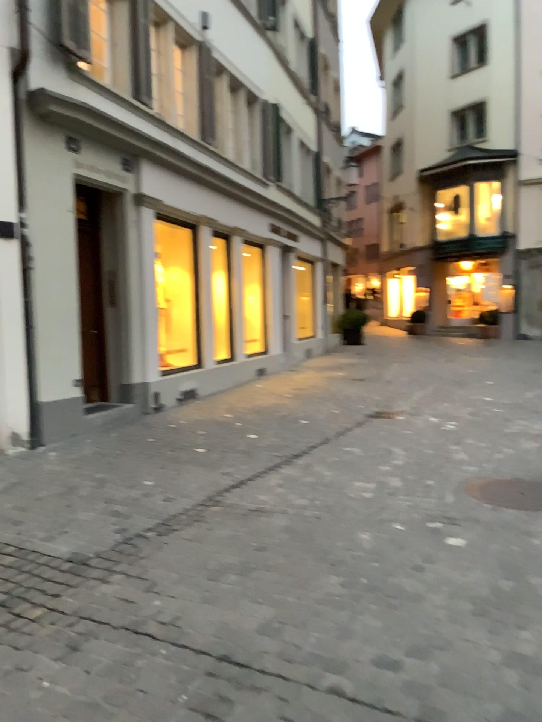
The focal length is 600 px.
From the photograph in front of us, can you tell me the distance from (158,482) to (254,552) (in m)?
1.60

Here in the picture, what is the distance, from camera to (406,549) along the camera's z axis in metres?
3.11

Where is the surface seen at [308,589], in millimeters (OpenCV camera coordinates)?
(172, 1078, 2715)

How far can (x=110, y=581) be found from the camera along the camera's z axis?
2906 mm

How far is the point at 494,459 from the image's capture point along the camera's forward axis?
4691 mm

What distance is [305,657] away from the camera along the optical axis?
2.21m

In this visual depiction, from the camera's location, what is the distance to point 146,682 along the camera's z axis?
6.81 feet

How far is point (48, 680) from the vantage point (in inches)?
83.5

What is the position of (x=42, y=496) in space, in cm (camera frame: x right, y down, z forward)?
(-163, 102, 426)

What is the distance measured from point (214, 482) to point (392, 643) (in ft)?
7.97

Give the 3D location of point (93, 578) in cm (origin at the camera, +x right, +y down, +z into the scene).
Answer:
(-87, 111, 295)

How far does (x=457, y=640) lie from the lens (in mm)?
2283

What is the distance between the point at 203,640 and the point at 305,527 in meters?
1.24

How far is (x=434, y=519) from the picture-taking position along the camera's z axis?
3533 mm

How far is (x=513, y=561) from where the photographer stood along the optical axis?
9.71ft
